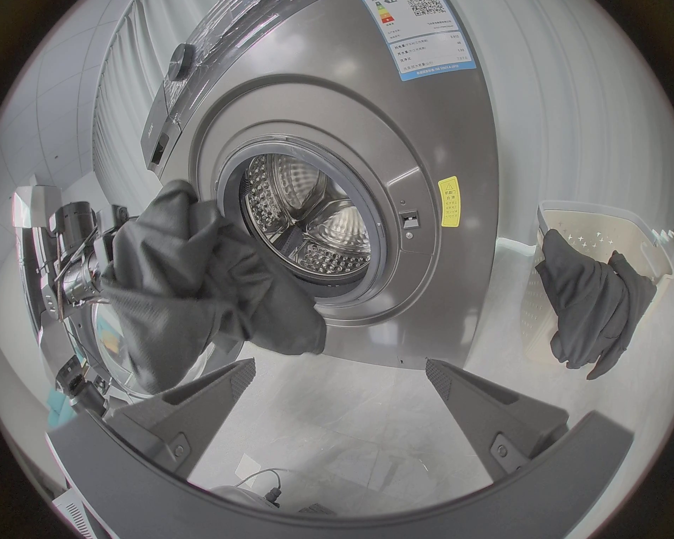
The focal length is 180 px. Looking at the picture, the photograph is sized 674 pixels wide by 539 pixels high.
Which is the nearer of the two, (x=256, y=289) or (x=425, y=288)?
(x=256, y=289)

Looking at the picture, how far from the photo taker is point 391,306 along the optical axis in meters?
0.314

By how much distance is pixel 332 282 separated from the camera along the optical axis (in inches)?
16.62

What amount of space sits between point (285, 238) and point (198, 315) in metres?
0.478

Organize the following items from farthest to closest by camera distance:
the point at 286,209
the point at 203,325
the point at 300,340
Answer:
the point at 286,209
the point at 300,340
the point at 203,325

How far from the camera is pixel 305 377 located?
588mm

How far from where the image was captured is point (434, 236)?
0.653ft

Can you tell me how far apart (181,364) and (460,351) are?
0.467 meters

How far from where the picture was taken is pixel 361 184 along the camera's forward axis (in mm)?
192

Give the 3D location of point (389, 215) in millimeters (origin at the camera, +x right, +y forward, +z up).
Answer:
(62, 209, 64)

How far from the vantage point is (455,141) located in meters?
0.125

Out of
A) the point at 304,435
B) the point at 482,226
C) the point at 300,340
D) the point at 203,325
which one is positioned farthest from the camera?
the point at 304,435

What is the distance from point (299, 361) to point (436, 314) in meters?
0.555

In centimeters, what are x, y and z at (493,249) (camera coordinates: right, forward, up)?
(18.5, 17.5, 2.4)

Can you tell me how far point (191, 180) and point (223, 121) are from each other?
0.156 meters

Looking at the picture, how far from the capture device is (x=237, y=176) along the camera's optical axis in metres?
0.265

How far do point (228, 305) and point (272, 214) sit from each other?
1.716 ft

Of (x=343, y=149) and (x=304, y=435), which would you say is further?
(x=304, y=435)

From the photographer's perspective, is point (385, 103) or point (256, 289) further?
point (256, 289)

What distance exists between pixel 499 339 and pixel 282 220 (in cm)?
82.3

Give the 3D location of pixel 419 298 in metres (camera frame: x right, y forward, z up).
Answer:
(0.130, 0.274, -0.047)

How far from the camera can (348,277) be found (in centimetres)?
40.0

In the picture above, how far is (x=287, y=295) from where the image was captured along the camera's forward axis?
21.9 cm
